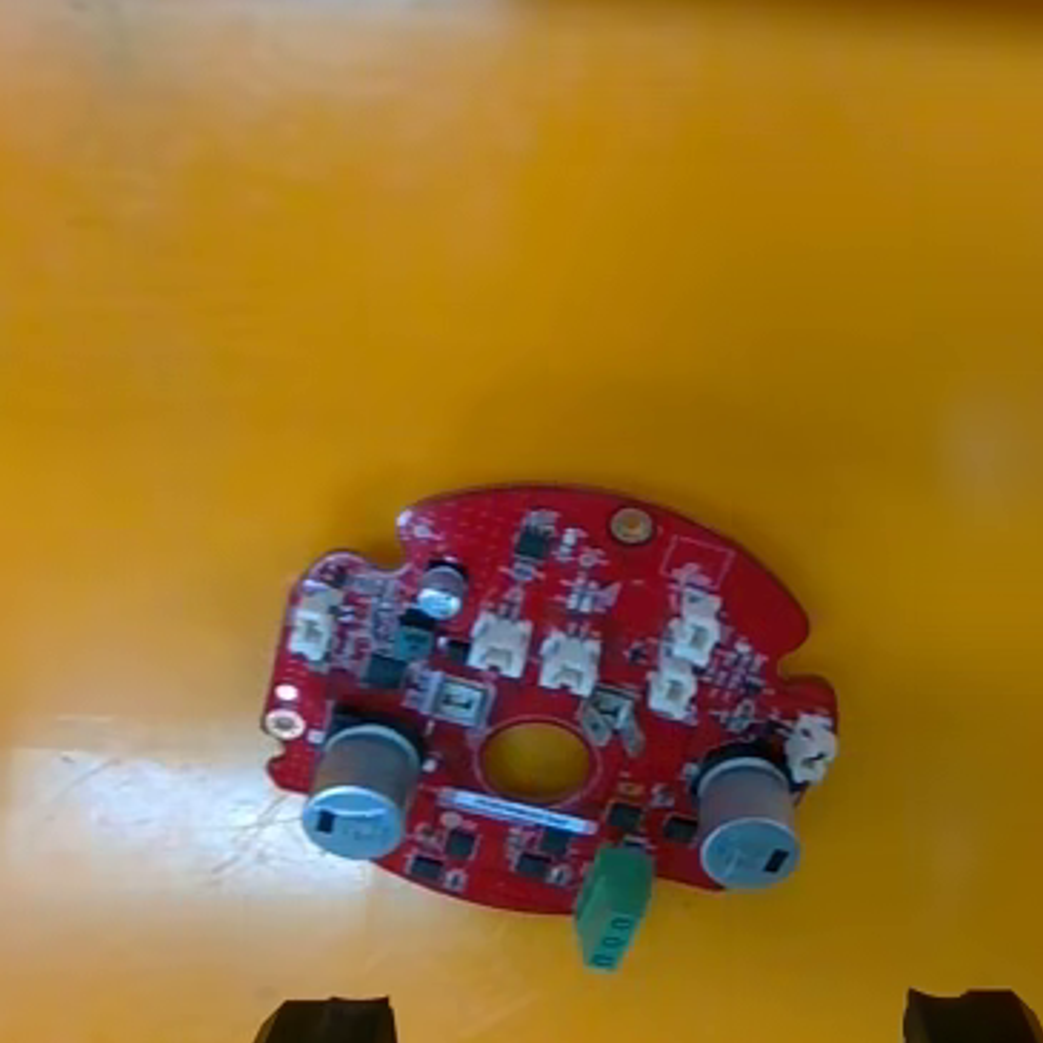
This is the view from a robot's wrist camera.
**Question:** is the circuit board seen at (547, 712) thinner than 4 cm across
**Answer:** No

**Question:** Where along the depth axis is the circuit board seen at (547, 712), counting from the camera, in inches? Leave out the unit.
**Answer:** 7.3

